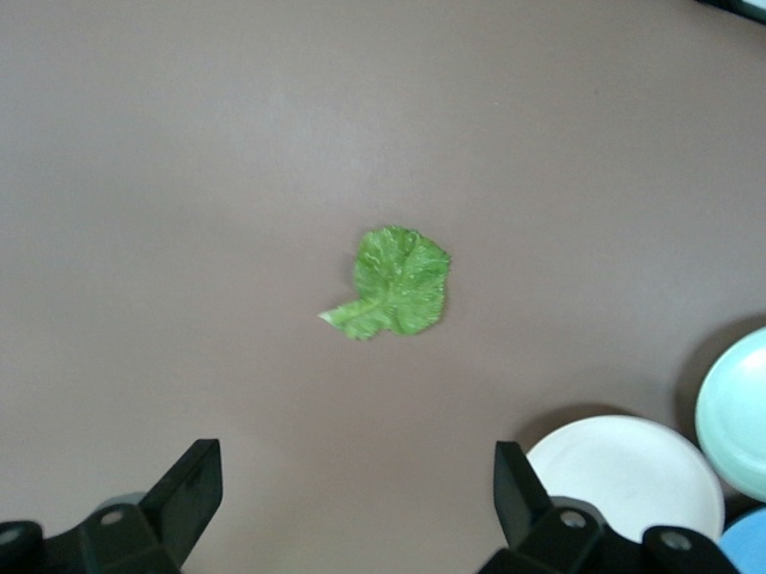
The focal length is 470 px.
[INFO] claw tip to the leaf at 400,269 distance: 38.6 cm
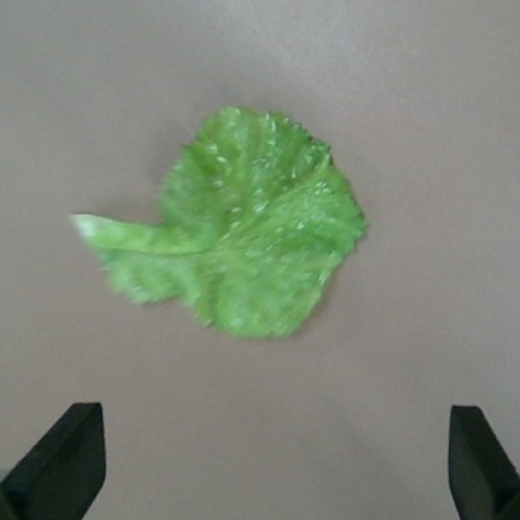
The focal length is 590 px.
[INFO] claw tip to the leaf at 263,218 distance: 16.4 cm
